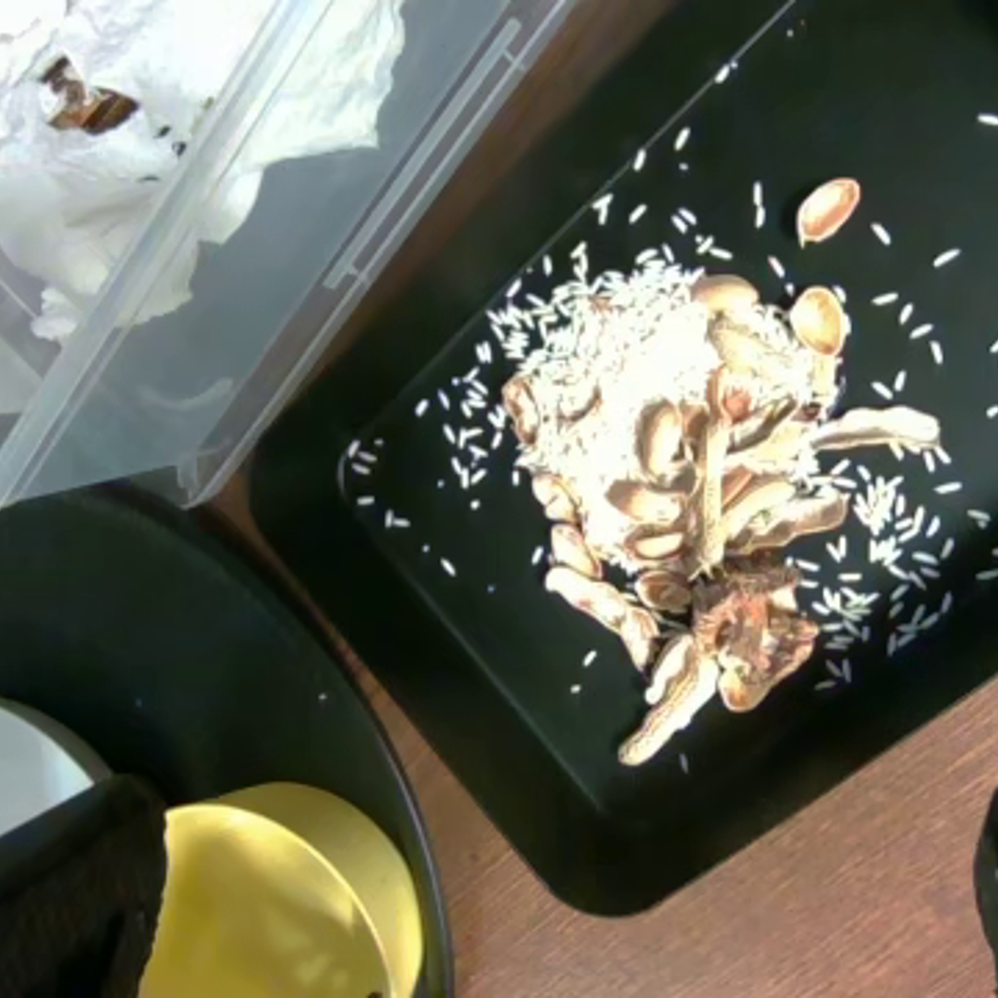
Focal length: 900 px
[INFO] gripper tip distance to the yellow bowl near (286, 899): 279 mm
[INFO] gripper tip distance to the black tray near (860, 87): 235 mm
